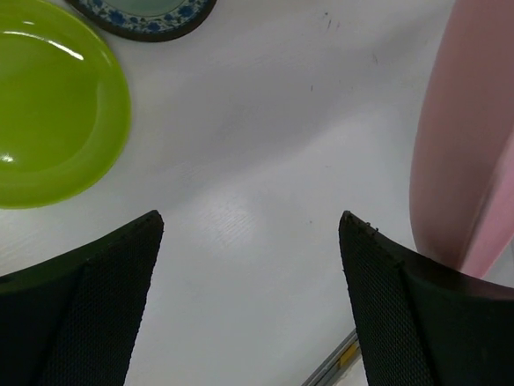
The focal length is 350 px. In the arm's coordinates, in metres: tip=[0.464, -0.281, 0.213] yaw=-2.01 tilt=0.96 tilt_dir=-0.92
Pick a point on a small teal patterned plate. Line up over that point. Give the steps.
Small teal patterned plate: pixel (142, 2)
Where the gripper would land: (138, 182)
Gap right in the image ≈ 0.002 m
Gap up in the image ≈ 0.153 m
Image right, in the arm's axes = (cos(yaw), sin(yaw)) = (cos(-2.01), sin(-2.01)) = (-0.425, -0.905)
Image up, in the arm's axes = (-sin(yaw), cos(yaw)) = (0.905, -0.425)
Move = gap right × image right + gap up × image up = 0.002 × (-0.425, -0.905) + 0.153 × (0.905, -0.425) = (0.138, -0.067) m
Target = tip + move = (0.464, -0.281) + (0.138, -0.067) = (0.602, -0.348) m
Distance to move = √(0.138² + (-0.067)²) = 0.153 m
Lined up already (within 0.02 m)? 0.153 ≥ 0.02, so no
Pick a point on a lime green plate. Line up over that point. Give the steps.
Lime green plate: pixel (55, 113)
Where the gripper would land: (138, 182)
Gap right in the image ≈ -0.063 m
Gap up in the image ≈ 0.057 m
Image right, in the arm's axes = (cos(yaw), sin(yaw)) = (cos(-2.01), sin(-2.01)) = (-0.425, -0.905)
Image up, in the arm's axes = (-sin(yaw), cos(yaw)) = (0.905, -0.425)
Move = gap right × image right + gap up × image up = -0.063 × (-0.425, -0.905) + 0.057 × (0.905, -0.425) = (0.078, 0.033) m
Target = tip + move = (0.464, -0.281) + (0.078, 0.033) = (0.542, -0.248) m
Distance to move = √(0.078² + 0.033²) = 0.085 m
Lined up already (within 0.02 m)? 0.085 ≥ 0.02, so no
